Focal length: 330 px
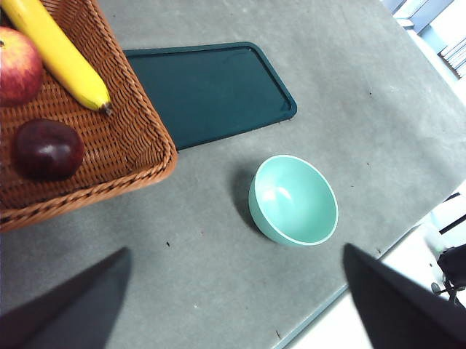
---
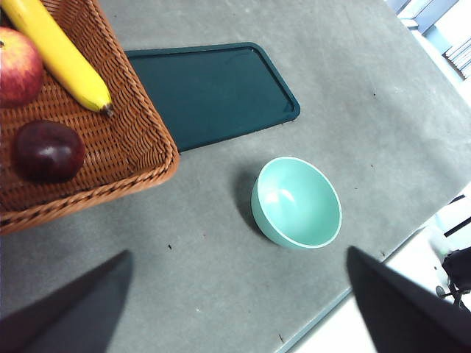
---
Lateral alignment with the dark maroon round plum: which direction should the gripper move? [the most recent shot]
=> left
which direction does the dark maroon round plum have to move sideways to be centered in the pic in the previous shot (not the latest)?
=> right
